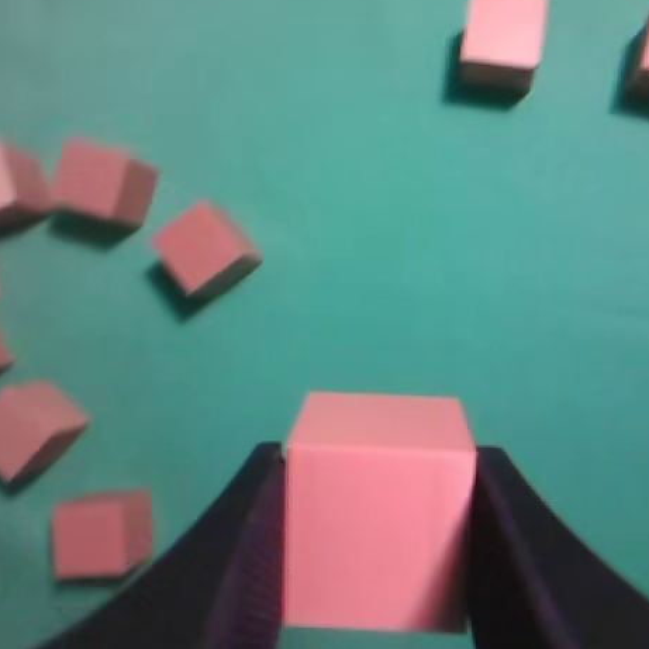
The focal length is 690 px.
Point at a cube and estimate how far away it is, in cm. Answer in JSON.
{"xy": [382, 465], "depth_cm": 10.7}
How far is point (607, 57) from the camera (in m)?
0.301
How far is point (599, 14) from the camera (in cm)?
30.5
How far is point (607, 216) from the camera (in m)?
0.298
